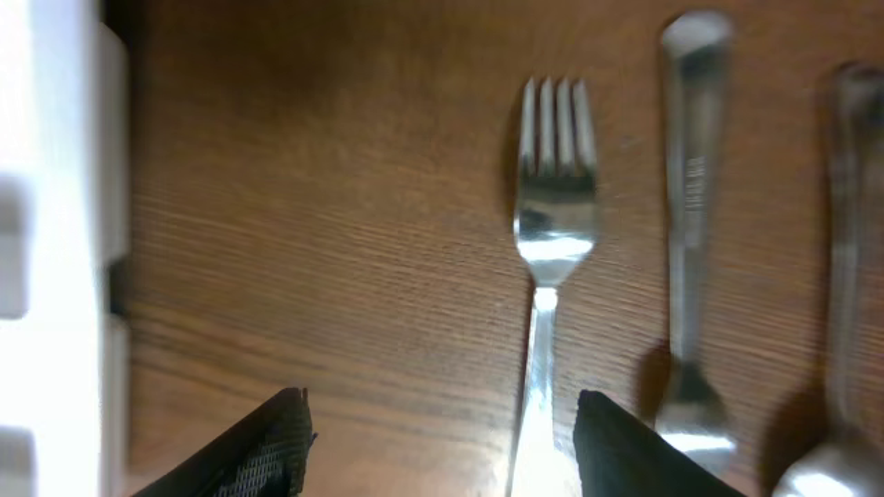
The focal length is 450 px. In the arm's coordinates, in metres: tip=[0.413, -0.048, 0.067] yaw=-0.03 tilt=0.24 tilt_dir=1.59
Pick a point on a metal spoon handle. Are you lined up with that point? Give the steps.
Metal spoon handle: at (858, 130)
Spot straight below the gripper: (441, 302)
Error right in the picture ≈ 0.143 m
Error up in the picture ≈ 0.062 m
Picture right, in the arm's axes = (cos(yaw), sin(yaw)) = (cos(-0.03), sin(-0.03)) = (1.000, -0.030)
Picture up, in the arm's axes = (-sin(yaw), cos(yaw)) = (0.030, 1.000)
Move = error right × picture right + error up × picture up = 0.143 × (1.000, -0.030) + 0.062 × (0.030, 1.000) = (0.145, 0.058) m
Target = tip + move = (0.413, -0.048) + (0.145, 0.058) = (0.558, 0.010) m
Length of the move = √(0.145² + 0.058²) = 0.156 m
Lined up (within 0.02 m)? 0.156 ≥ 0.02, so no
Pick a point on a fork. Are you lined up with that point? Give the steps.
Fork: at (557, 211)
Spot straight below the gripper: (441, 302)
Error right in the picture ≈ 0.039 m
Error up in the picture ≈ 0.035 m
Picture right, in the arm's axes = (cos(yaw), sin(yaw)) = (cos(-0.03), sin(-0.03)) = (1.000, -0.030)
Picture up, in the arm's axes = (-sin(yaw), cos(yaw)) = (0.030, 1.000)
Move = error right × picture right + error up × picture up = 0.039 × (1.000, -0.030) + 0.035 × (0.030, 1.000) = (0.040, 0.034) m
Target = tip + move = (0.413, -0.048) + (0.040, 0.034) = (0.453, -0.014) m
Length of the move = √(0.040² + 0.034²) = 0.052 m
Lined up (within 0.02 m)? 0.052 ≥ 0.02, so no
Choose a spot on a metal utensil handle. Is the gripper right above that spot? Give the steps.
Metal utensil handle: at (698, 68)
Spot straight below the gripper: (441, 302)
Error right in the picture ≈ 0.087 m
Error up in the picture ≈ 0.083 m
Picture right, in the arm's axes = (cos(yaw), sin(yaw)) = (cos(-0.03), sin(-0.03)) = (1.000, -0.030)
Picture up, in the arm's axes = (-sin(yaw), cos(yaw)) = (0.030, 1.000)
Move = error right × picture right + error up × picture up = 0.087 × (1.000, -0.030) + 0.083 × (0.030, 1.000) = (0.089, 0.080) m
Target = tip + move = (0.413, -0.048) + (0.089, 0.080) = (0.502, 0.032) m
Length of the move = √(0.089² + 0.080²) = 0.120 m
Lined up (within 0.02 m)? 0.120 ≥ 0.02, so no
